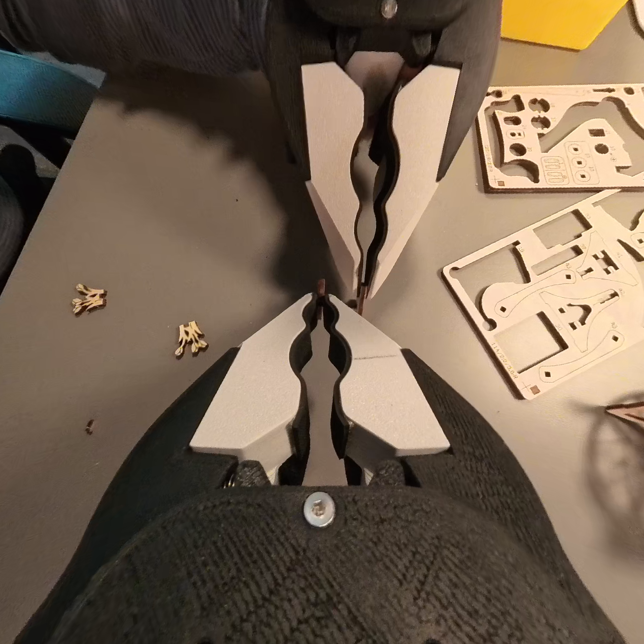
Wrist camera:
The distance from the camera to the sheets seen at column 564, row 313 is 6.5 inches.
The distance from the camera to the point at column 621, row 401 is 6.0 inches.
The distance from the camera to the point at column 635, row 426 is 5.9 inches.
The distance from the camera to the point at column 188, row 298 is 6.9 inches.
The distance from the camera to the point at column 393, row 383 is 3.2 inches.
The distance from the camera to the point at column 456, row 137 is 4.6 inches.
